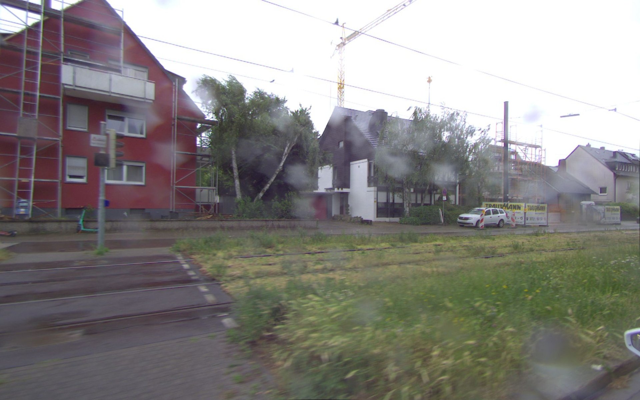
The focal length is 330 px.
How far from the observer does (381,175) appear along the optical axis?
27573 mm

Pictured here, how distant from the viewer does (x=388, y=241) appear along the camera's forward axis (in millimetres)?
12781

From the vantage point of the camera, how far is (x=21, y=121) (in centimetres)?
1501

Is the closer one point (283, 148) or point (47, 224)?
point (47, 224)

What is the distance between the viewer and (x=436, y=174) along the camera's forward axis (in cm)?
3002

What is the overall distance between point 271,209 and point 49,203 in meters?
12.0

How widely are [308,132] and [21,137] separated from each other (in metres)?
15.2

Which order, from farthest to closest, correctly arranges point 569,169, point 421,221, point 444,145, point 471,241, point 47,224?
point 569,169 → point 421,221 → point 444,145 → point 47,224 → point 471,241

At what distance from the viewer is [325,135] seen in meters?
37.1

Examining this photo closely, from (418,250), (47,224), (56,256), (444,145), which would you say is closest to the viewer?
(56,256)

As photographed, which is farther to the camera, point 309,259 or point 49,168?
point 49,168

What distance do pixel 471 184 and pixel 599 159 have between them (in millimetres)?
38032

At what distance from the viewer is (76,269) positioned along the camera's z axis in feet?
57.6

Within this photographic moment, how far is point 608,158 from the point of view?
53830 mm

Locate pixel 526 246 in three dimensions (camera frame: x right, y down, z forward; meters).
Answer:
(7.54, 1.55, 12.10)

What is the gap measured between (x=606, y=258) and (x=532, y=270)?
1449 millimetres

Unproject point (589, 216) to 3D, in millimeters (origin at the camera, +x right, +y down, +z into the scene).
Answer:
(27031, 1322, 33162)

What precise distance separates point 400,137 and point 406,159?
1737 millimetres

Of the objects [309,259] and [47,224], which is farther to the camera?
[47,224]

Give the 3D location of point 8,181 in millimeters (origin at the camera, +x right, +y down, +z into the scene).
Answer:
(-15333, -995, 16039)

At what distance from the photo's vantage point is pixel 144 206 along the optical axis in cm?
1953

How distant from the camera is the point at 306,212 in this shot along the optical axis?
22.1 metres

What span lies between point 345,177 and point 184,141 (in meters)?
17.4
